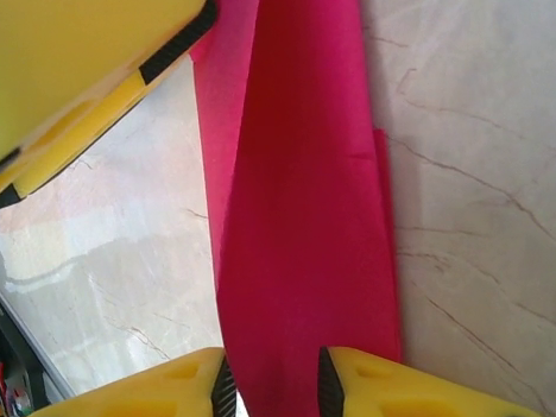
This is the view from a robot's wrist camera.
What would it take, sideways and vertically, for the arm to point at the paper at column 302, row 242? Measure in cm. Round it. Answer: 1 to the right, then 2 up
